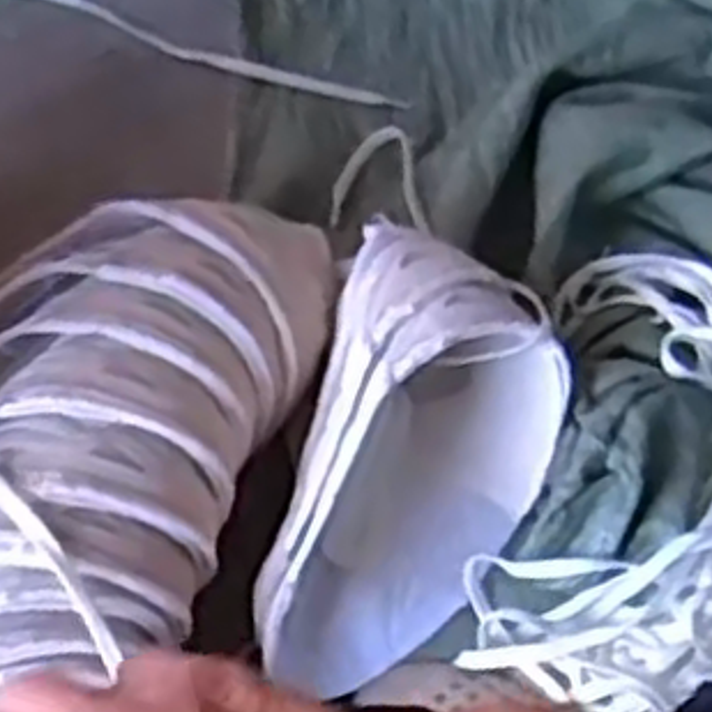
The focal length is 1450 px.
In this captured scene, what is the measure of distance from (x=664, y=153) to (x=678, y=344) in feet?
0.484

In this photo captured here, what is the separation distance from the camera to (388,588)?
0.809 meters

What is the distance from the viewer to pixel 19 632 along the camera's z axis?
26.68 inches

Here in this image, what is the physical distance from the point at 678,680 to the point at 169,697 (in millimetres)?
494

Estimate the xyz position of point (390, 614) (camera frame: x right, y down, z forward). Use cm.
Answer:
(1.9, 14.1, 80.3)

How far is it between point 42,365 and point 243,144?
31.7cm

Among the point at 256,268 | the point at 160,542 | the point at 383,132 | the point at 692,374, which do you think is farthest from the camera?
the point at 383,132

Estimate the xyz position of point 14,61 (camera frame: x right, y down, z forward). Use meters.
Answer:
(-0.247, -0.213, 1.031)

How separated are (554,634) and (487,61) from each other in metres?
0.474

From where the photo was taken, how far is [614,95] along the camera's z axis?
99.8 cm

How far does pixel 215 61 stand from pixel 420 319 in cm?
37.6

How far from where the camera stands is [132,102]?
99.6 centimetres

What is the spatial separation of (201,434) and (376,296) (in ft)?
0.395

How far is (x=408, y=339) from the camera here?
2.457ft

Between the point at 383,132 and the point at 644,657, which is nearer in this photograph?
the point at 644,657

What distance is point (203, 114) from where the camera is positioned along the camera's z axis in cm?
100.8

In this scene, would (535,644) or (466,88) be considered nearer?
(535,644)

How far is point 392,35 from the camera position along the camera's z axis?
1083 millimetres

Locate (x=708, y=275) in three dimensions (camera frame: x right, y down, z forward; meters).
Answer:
(0.221, -0.051, 0.915)

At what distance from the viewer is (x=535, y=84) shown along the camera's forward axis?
95.6cm

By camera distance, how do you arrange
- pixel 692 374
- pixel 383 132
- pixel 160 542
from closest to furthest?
1. pixel 160 542
2. pixel 692 374
3. pixel 383 132

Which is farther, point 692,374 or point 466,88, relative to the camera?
point 466,88

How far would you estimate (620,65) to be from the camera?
0.990 metres
